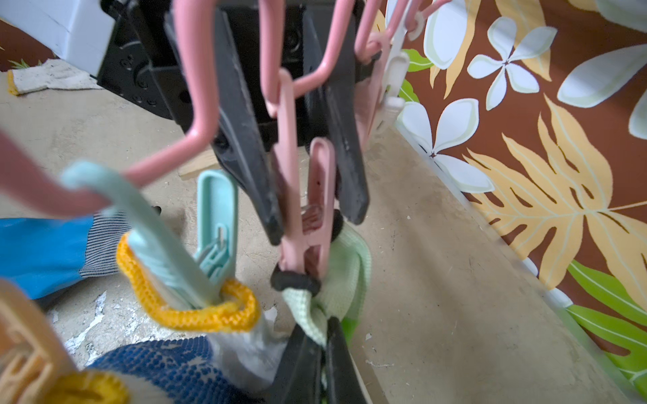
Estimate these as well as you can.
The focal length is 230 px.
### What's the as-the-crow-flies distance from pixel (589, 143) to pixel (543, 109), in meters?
0.057 meters

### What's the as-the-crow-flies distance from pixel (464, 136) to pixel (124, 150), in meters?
0.533 meters

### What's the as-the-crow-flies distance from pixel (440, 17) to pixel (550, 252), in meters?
0.354 meters

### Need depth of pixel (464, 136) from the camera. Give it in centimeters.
36.8 centimeters

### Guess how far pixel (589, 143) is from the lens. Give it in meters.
0.245 meters

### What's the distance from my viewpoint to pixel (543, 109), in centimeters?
27.1 centimeters

